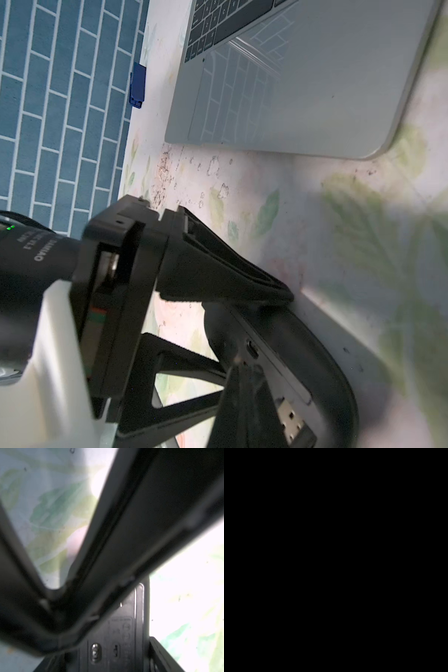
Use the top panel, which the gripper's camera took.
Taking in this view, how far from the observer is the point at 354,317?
111 mm

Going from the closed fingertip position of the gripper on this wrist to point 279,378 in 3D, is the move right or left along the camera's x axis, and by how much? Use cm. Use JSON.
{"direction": "right", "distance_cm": 1.9}

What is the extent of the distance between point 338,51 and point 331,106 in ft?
0.09

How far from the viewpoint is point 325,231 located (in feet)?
0.43

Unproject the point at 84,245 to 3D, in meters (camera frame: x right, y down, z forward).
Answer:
(-0.048, 0.007, 0.090)

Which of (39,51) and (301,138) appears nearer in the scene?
(301,138)

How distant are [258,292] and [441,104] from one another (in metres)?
0.10

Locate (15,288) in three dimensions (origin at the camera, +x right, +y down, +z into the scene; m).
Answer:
(-0.078, 0.023, 0.099)

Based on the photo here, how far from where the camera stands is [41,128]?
639mm

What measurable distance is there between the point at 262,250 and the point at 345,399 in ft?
0.30

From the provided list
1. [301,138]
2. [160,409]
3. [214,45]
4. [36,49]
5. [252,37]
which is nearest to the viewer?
[160,409]

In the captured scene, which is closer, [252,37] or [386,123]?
[386,123]

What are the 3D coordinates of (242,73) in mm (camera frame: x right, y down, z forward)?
(16, -113, 206)

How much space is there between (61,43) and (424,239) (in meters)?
0.81

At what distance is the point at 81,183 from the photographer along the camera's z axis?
0.70 metres

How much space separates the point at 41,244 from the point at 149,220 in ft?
0.17

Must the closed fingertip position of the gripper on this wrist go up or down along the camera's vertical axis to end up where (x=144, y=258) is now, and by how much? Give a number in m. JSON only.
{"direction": "up", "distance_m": 0.042}

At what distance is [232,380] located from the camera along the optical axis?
8.2 centimetres

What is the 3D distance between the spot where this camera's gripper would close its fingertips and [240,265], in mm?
55

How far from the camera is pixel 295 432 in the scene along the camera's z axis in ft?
0.34

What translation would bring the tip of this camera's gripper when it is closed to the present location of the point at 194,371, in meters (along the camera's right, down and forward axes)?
(-0.024, 0.031, 0.061)

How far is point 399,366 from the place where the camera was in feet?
0.31

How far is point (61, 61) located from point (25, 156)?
0.23m

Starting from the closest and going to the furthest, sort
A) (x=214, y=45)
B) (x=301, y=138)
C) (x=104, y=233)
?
(x=104, y=233), (x=301, y=138), (x=214, y=45)

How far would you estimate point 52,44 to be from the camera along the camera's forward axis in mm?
626

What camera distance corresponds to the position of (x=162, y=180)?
37.2cm

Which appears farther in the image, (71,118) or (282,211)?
(71,118)
